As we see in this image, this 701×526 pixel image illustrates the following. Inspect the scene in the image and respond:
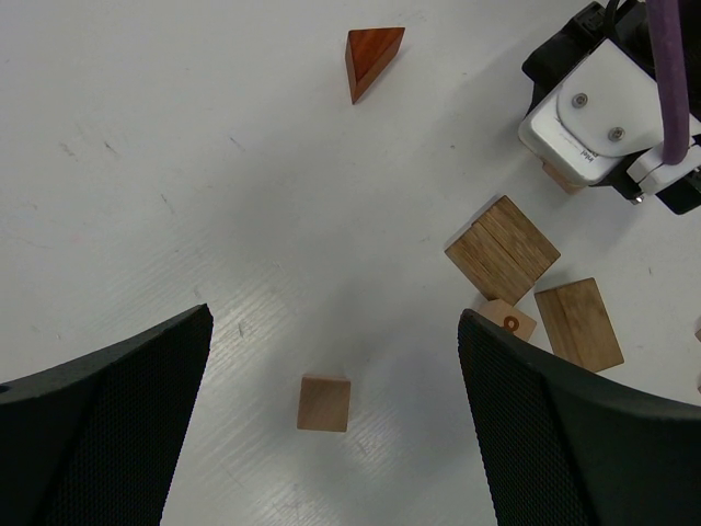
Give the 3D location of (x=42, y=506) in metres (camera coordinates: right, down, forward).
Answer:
(-0.052, 0.041, 0.072)

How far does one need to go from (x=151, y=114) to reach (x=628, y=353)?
0.388 meters

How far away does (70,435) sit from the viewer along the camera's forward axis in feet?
0.252

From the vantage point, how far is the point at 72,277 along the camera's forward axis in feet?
0.919

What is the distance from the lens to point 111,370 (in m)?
0.090

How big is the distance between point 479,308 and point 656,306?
0.464 ft

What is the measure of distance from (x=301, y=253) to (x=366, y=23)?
0.633 feet

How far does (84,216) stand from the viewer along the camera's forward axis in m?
0.288

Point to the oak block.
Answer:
(503, 247)

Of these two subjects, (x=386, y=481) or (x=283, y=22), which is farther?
(x=283, y=22)

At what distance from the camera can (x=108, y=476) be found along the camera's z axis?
0.089 m

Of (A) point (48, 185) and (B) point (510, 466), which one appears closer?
(B) point (510, 466)

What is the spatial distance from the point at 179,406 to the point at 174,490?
182 millimetres

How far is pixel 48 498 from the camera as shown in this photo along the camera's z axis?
0.072 meters

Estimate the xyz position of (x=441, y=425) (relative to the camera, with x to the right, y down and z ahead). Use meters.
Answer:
(0.063, 0.108, 0.289)

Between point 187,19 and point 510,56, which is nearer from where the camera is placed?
point 187,19

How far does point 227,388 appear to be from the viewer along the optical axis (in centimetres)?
27.9

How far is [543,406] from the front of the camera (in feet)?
0.271
